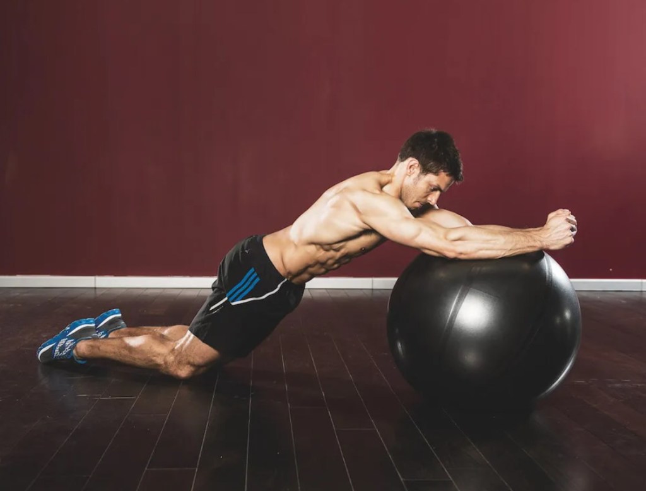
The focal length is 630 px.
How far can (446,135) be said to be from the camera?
2.57 m

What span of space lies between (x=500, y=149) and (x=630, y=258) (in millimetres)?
1584

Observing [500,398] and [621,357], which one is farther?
[621,357]

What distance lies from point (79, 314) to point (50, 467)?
247 cm

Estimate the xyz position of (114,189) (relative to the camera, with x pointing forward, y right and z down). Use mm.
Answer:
(5375, -1772, -475)

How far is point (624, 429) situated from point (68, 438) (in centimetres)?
197

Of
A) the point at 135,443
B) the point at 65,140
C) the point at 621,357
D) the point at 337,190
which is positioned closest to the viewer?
the point at 135,443

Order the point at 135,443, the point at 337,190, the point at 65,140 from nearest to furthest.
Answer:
the point at 135,443 < the point at 337,190 < the point at 65,140

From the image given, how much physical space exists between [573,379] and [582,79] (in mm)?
3651

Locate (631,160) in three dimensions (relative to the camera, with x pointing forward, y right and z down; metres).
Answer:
(5.79, 2.82, -0.78)

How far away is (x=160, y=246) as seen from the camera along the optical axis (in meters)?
5.44

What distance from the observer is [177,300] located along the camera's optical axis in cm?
485

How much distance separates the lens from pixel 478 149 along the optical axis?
18.4 feet

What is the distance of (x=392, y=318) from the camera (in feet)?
7.99

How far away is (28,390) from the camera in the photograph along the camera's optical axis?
2631mm

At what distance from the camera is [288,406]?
2514 mm

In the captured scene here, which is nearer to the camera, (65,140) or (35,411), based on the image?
(35,411)

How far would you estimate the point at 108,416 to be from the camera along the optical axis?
2.35 m

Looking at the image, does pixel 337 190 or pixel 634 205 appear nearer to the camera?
pixel 337 190

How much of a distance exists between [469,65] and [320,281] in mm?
2309

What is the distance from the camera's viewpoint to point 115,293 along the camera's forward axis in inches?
201

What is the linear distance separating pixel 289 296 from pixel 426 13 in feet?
12.1

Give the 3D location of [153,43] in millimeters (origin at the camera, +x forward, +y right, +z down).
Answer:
(5312, -1423, -1693)
